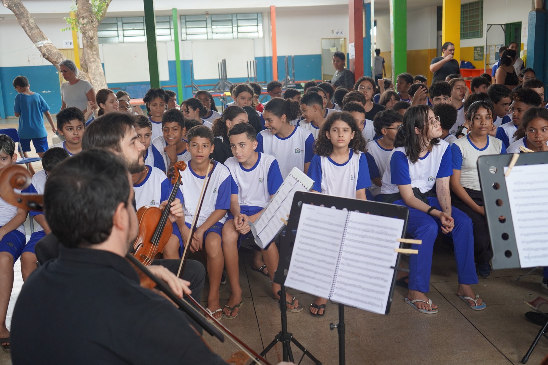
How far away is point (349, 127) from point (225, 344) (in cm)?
156

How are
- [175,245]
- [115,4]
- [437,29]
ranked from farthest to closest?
[437,29]
[115,4]
[175,245]

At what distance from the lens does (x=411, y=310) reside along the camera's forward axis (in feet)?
9.22

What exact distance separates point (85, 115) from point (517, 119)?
14.5 feet

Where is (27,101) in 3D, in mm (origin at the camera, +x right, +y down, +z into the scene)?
(-3514, -1162, 6617)

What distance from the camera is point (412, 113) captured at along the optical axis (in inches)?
123

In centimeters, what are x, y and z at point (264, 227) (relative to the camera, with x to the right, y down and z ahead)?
(-5, 25, 252)

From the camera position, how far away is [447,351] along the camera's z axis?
7.78 ft

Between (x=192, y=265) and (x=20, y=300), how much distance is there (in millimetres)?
1217

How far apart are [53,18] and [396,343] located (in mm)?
15950

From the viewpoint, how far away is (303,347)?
218cm

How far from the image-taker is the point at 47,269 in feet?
3.76

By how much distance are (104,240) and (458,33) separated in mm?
13301

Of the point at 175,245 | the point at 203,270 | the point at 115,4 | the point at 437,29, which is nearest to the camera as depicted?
the point at 203,270

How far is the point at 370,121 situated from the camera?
14.5 feet

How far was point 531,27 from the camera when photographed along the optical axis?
636cm

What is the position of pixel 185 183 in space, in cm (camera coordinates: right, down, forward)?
(-59, 1, 310)

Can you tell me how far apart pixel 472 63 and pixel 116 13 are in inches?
438

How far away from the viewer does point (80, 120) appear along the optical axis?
11.3 ft

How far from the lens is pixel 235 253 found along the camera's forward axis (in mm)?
2918

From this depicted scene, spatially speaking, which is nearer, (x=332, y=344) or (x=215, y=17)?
(x=332, y=344)

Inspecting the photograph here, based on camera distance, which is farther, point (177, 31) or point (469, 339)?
point (177, 31)

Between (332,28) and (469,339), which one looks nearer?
(469,339)
